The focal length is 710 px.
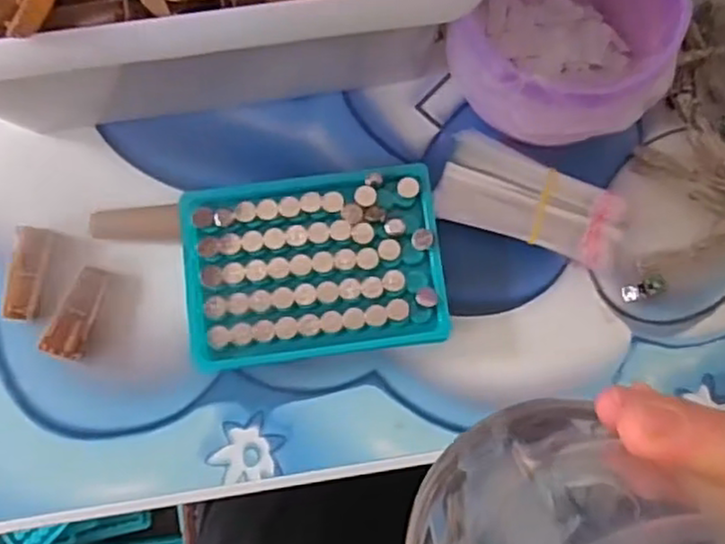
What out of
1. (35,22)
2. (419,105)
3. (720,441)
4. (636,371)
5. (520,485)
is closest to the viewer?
(720,441)

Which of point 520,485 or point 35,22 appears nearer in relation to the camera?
point 520,485

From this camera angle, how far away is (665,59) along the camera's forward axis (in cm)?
31.8

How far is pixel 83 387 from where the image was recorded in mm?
387

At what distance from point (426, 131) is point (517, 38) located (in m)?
0.071

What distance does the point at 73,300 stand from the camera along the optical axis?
0.393 meters

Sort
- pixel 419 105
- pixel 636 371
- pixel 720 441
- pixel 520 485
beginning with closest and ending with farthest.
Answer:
pixel 720 441 → pixel 520 485 → pixel 636 371 → pixel 419 105

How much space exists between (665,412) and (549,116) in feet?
0.681

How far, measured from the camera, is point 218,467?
378mm

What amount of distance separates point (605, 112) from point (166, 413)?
268 millimetres

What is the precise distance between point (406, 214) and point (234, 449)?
15.2cm

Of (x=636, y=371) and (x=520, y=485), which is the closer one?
(x=520, y=485)

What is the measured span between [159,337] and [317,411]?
0.305ft

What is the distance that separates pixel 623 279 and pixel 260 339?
0.196 meters

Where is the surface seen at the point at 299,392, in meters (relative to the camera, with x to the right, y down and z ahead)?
(-0.031, 0.064, 0.381)

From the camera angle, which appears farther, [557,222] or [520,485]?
[557,222]

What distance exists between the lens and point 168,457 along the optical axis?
379 mm

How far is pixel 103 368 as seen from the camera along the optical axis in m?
0.388

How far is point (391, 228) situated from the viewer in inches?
14.74

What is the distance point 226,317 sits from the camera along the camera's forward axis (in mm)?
376

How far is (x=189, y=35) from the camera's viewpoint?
31.5 centimetres

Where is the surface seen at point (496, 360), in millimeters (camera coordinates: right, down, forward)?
(75, 48, 382)

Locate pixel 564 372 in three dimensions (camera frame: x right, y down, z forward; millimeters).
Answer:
(111, 55, 376)
